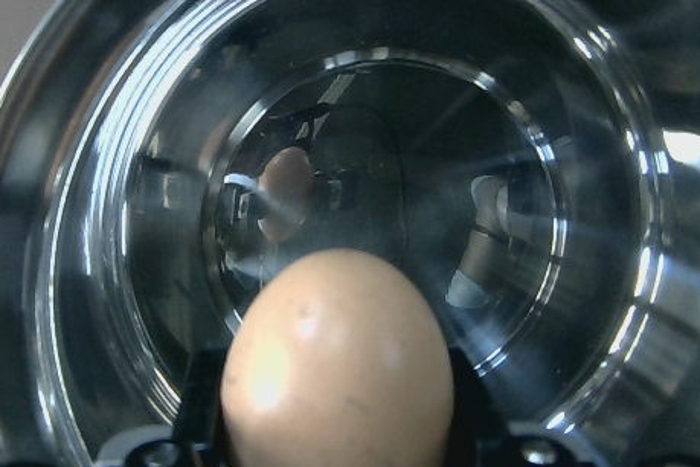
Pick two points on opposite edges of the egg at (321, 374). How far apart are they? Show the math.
Actual span ≈ 4.4 cm
Endpoints: (223, 374), (450, 374)
Apparent span = 450 - 223 = 227 px
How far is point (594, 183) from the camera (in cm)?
25.1
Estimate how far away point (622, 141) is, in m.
0.241
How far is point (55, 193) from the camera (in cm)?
17.2
